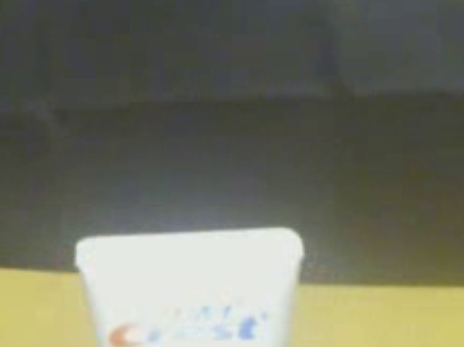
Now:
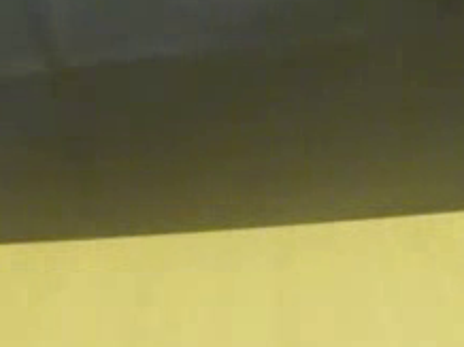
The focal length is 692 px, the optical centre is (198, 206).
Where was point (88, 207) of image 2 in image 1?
[358, 249]
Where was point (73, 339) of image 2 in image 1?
out of view
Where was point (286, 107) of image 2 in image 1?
out of view
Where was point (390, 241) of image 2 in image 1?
out of view
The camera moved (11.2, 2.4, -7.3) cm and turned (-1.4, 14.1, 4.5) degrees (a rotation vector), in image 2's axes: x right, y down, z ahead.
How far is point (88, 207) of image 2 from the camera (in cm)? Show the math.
Match in image 1: (358, 249)
Lens distortion: too large to triangulate
Depth by eye ~ 73.8 cm
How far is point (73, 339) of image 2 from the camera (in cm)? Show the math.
Match in image 1: out of view, so can't triangulate
Depth by eye ~ 54.9 cm
